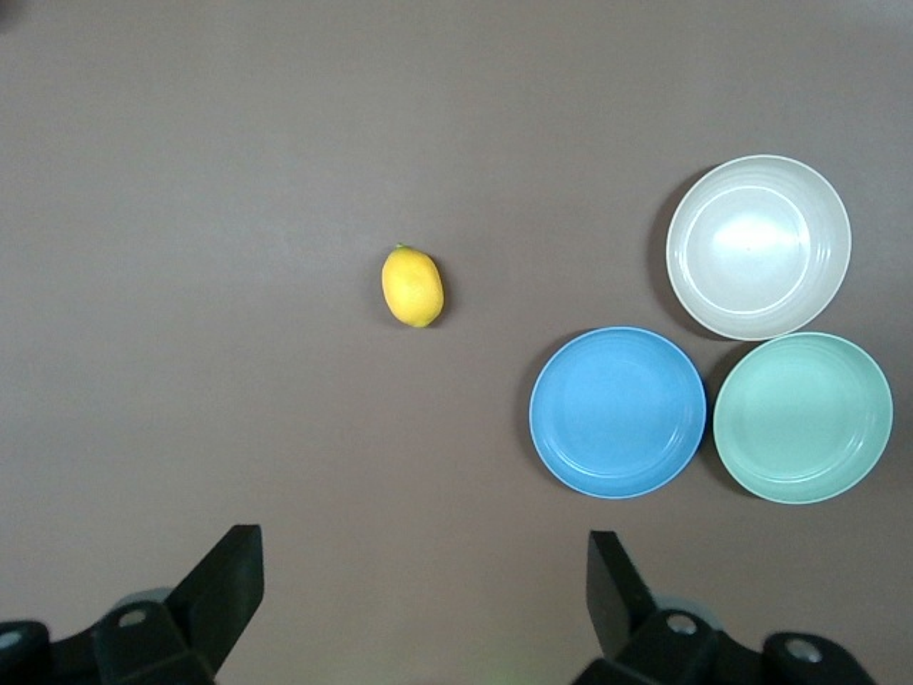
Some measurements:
Prompt: Regardless of distance from the camera, which is larger, the lemon or the blue plate @ (619, 400)?
Response: The blue plate

Prompt: On the screen, which way vertically is the lemon from the mint green plate @ (803, 414)? Up or down?
Response: Up

Prompt: Which lateral direction should the mint green plate @ (803, 414) be displaced in so that it is horizontally centred in the frame, the camera remaining stationary?
Response: Left

Prompt: To put the lemon where the blue plate @ (619, 400) is, should it go right or left in the photo?
Response: Right

Prompt: To put the blue plate @ (619, 400) at the lemon, which way in the frame must it move? Answer with up or down.
Response: Up

